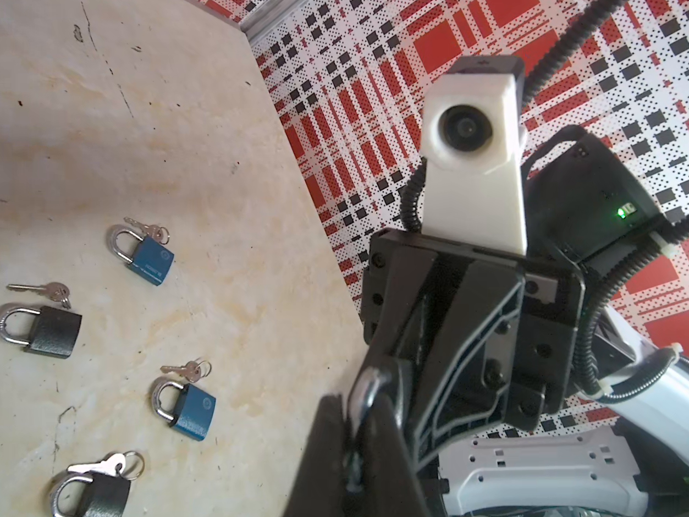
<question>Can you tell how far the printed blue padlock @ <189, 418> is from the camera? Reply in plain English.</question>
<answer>That's 34.4 cm.</answer>
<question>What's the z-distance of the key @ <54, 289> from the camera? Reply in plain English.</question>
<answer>30.4 cm.</answer>
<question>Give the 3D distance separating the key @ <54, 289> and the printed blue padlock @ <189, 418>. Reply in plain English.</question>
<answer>Straight line: 15.7 cm.</answer>
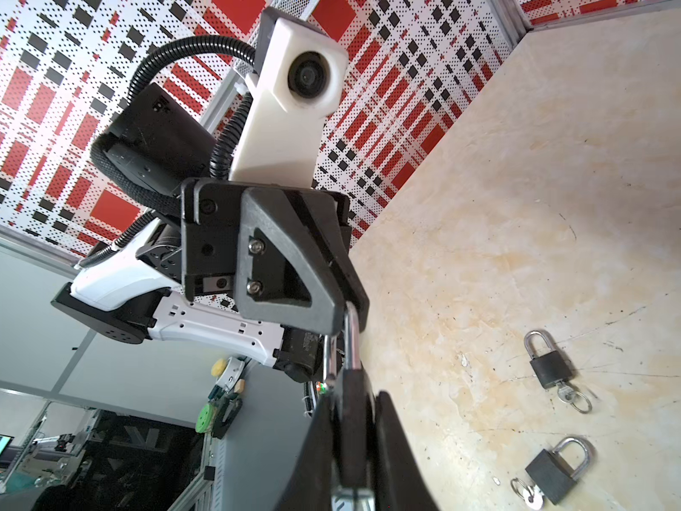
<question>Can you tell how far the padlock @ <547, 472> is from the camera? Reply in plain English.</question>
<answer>That's 27.6 cm.</answer>
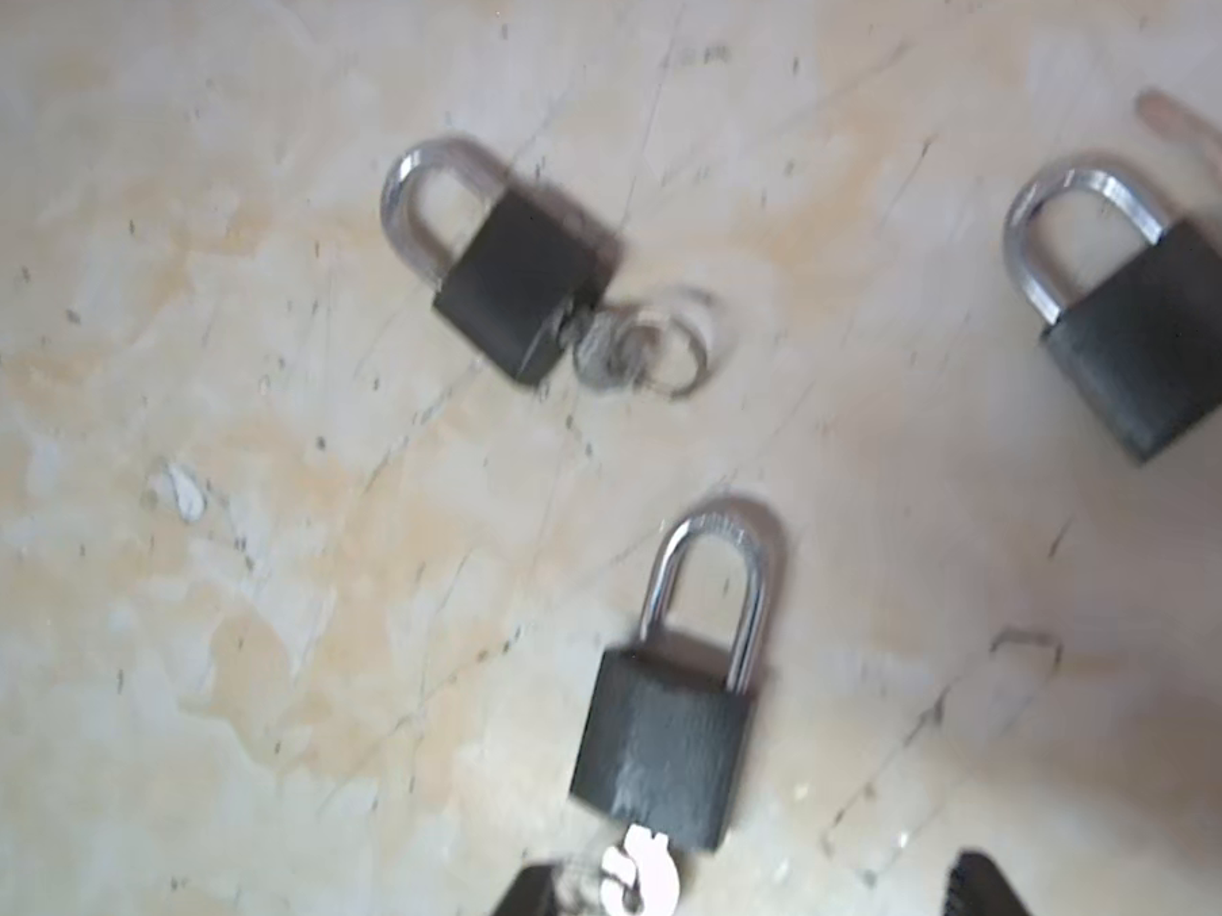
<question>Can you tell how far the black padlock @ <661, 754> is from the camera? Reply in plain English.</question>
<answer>That's 17.5 cm.</answer>
